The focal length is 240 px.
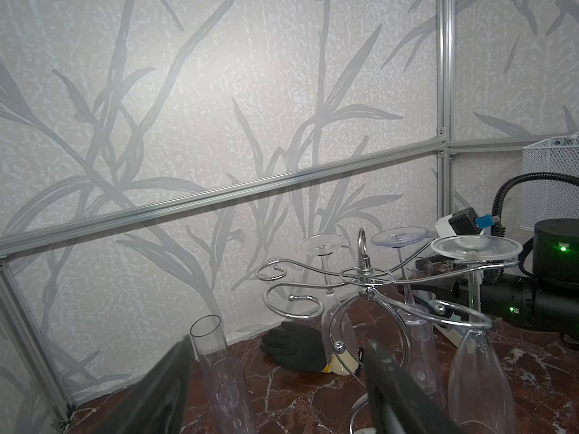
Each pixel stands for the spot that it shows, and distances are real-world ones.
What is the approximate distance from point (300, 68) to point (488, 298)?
59.7 cm

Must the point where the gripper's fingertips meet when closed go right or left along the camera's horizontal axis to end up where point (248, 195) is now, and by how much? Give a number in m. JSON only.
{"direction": "left", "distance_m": 0.099}

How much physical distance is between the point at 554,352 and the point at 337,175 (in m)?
0.58

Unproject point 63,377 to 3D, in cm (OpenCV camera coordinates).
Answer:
(-55.3, 36.7, 56.6)

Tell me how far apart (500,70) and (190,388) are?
1.06 metres

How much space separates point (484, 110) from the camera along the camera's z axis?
709 mm

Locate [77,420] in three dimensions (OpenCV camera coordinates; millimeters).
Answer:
(-477, 427, 522)

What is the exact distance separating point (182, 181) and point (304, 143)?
1.097ft

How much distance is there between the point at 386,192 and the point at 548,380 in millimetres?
513

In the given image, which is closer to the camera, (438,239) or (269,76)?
(438,239)

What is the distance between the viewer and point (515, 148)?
2.136ft

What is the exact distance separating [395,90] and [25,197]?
0.96 metres

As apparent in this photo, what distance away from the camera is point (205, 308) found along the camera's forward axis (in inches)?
26.17

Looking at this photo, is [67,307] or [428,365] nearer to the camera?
[428,365]

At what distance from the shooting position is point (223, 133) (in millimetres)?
598

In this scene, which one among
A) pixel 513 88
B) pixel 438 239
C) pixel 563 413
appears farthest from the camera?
pixel 513 88

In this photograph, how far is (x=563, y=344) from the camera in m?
0.53

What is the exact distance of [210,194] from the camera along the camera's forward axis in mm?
573

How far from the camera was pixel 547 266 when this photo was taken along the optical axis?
293 mm

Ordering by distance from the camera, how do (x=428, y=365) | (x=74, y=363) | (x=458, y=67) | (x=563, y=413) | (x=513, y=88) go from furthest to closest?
1. (x=458, y=67)
2. (x=513, y=88)
3. (x=74, y=363)
4. (x=563, y=413)
5. (x=428, y=365)

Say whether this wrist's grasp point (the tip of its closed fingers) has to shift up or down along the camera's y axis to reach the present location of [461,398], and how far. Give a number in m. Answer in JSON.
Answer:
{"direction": "down", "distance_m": 0.131}

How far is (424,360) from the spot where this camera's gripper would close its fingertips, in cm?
34.9

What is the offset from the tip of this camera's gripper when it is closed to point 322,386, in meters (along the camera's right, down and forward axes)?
(0.074, 0.281, 0.419)

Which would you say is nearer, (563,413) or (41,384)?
(563,413)

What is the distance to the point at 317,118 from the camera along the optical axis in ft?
2.22

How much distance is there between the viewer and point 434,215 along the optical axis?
0.89m

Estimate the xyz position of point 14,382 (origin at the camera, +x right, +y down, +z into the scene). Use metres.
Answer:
(-0.573, 0.323, 0.476)
